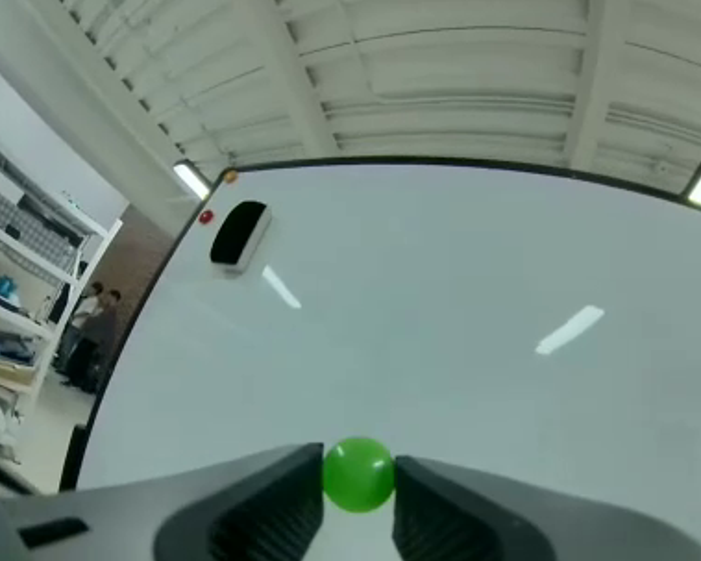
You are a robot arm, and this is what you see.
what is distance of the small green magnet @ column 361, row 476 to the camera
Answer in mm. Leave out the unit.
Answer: 96
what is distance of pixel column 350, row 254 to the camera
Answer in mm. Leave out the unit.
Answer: 351
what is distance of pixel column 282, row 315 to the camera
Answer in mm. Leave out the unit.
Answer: 331
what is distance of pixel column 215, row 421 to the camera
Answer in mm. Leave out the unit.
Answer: 282
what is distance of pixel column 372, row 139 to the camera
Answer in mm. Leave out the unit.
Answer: 1821
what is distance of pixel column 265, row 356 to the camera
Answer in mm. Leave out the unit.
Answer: 308
